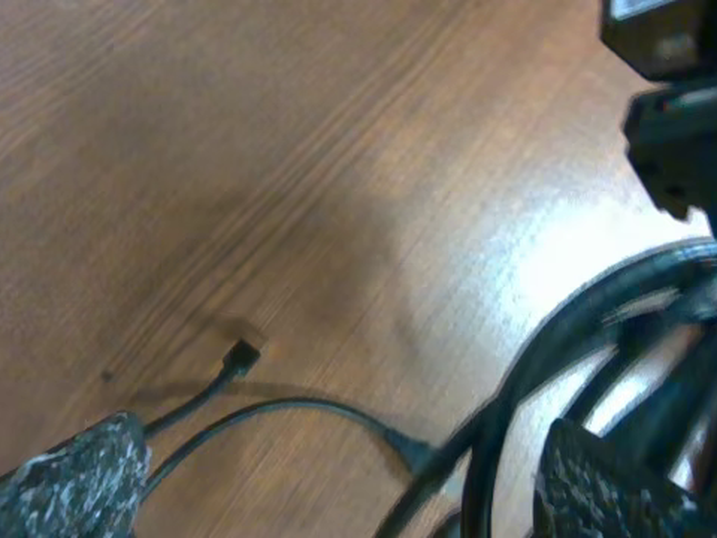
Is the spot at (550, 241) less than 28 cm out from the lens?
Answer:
no
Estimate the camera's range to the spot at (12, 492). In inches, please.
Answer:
2.4 in
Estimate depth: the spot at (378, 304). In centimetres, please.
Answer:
31.6 cm
